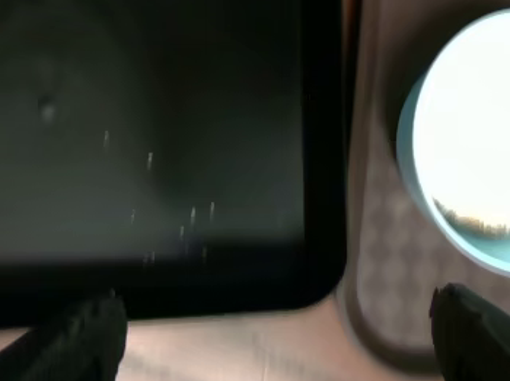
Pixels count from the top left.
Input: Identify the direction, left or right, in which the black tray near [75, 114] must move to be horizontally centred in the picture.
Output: right
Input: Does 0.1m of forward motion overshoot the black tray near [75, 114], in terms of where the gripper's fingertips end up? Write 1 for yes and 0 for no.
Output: 0
